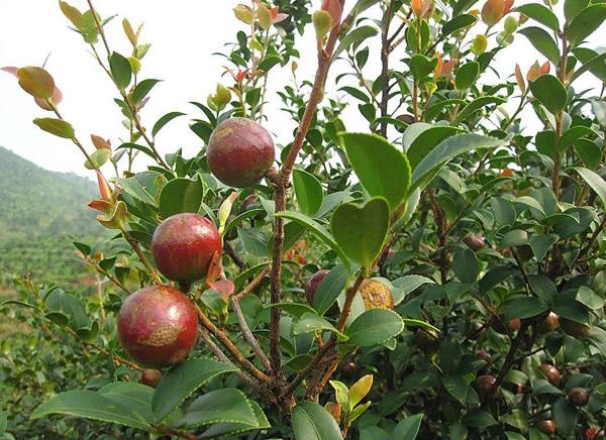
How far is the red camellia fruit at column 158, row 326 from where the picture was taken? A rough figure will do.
The camera is 0.37m from the red camellia fruit at column 158, row 326.
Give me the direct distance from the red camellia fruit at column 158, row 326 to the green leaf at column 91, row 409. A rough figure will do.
About 0.05m apart.
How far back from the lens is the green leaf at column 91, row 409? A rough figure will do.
Roughly 0.38m from the viewpoint.
